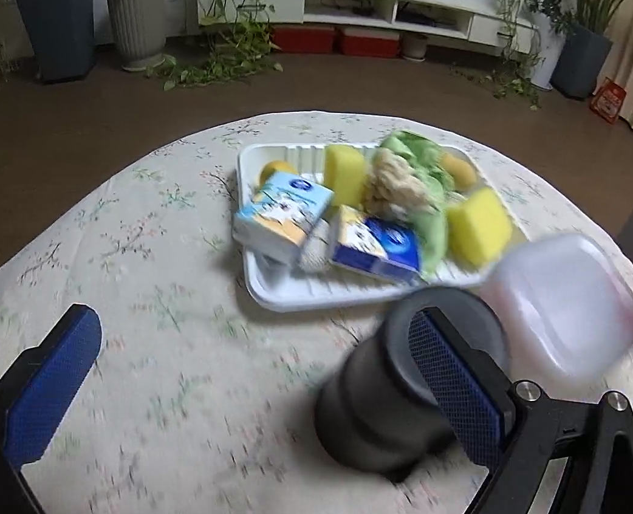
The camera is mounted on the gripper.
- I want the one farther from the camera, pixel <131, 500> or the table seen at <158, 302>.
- That would be the table seen at <158, 302>.
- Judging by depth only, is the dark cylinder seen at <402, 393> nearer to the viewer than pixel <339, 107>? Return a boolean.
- true
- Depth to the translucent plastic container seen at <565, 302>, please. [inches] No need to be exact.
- It's roughly 7 in from the lens.
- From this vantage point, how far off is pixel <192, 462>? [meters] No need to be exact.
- 0.21 m from the camera.
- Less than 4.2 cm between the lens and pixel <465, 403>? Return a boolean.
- false
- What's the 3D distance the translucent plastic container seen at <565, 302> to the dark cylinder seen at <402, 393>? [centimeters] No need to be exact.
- My estimate is 11 cm.
